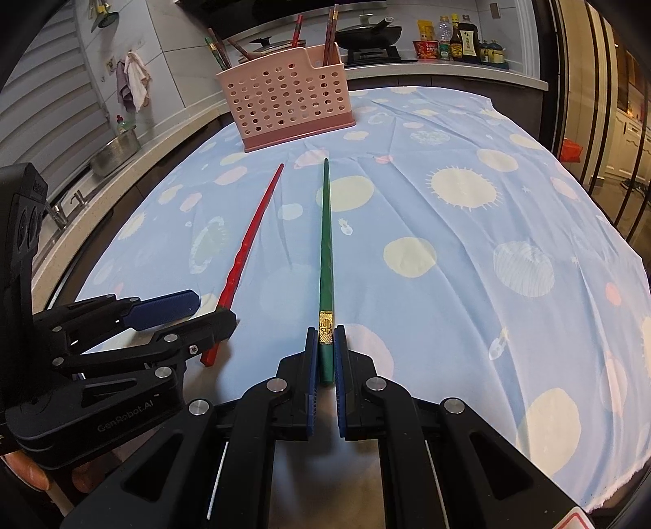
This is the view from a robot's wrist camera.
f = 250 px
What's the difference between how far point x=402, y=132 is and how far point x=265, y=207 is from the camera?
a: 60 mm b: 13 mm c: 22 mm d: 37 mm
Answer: a
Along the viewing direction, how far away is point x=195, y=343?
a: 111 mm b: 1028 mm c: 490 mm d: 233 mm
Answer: a
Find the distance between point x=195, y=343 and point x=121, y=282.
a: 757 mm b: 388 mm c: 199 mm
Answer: c
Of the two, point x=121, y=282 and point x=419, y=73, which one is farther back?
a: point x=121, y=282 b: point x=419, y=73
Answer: b
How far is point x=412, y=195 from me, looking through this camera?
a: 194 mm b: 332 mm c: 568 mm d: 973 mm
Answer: a
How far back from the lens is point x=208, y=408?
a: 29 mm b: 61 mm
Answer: b
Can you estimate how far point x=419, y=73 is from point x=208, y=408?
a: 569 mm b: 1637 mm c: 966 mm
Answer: c
